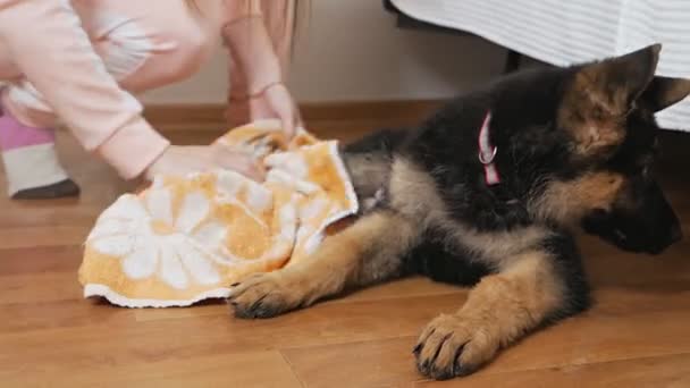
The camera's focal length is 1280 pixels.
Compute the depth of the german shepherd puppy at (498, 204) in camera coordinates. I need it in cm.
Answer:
It's about 157.5 centimetres away.
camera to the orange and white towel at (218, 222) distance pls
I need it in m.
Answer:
Its depth is about 1.617 metres.
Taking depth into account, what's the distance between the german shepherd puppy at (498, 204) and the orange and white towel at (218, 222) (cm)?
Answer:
roughly 35.1 centimetres
